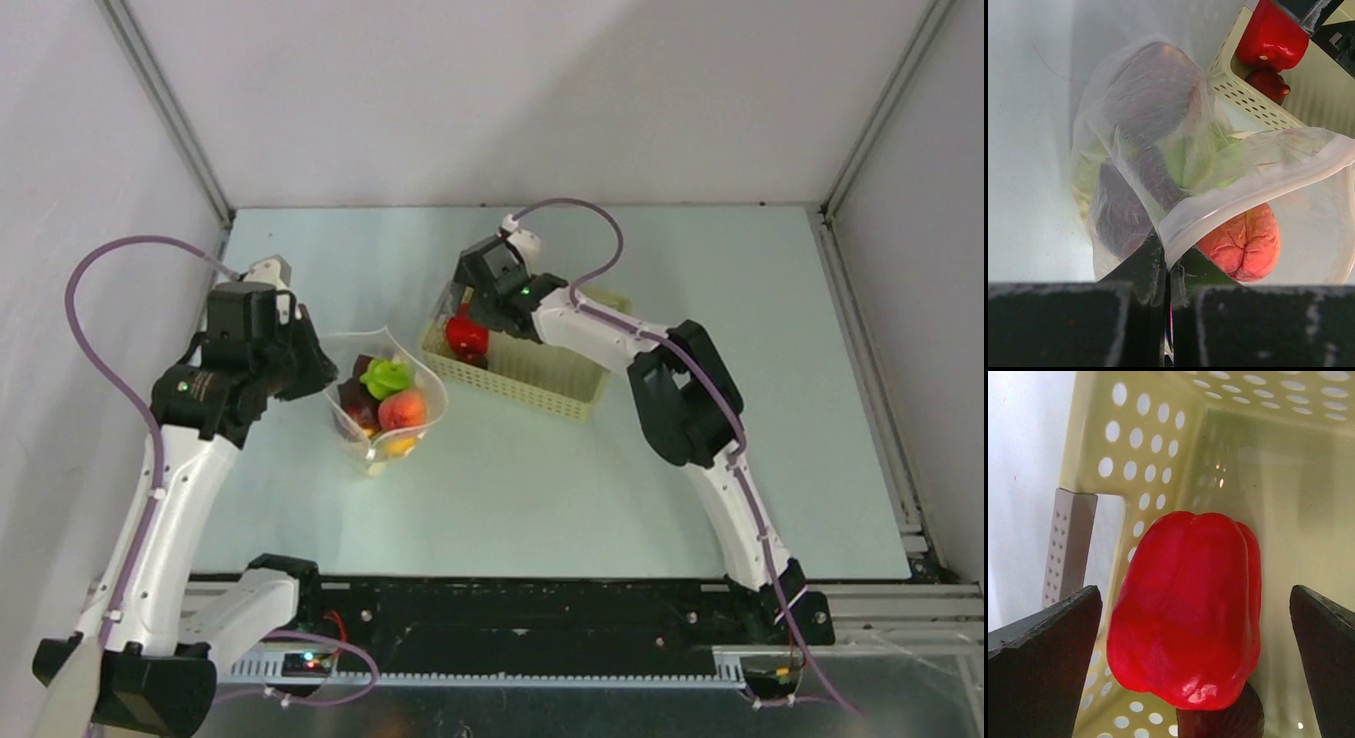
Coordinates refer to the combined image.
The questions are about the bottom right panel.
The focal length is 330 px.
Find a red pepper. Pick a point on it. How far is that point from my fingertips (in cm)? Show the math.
Where the fingertips would meet: at (1195, 593), depth ≈ 14.9 cm
Red pepper: at (1187, 608), depth ≈ 13.7 cm
Forward = object depth - fingertip depth = 13.7 - 14.9 = -1.2 cm
Right of the fingertips ≈ -0.3 cm
Down from the fingertips ≈ 0.5 cm
Distance = √(forward² + right² + down²) = √((-1.2)² + (-0.3)² + 0.5²) = 1.3 cm
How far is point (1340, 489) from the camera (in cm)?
16.3
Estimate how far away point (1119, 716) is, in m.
0.20
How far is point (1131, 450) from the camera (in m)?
0.15
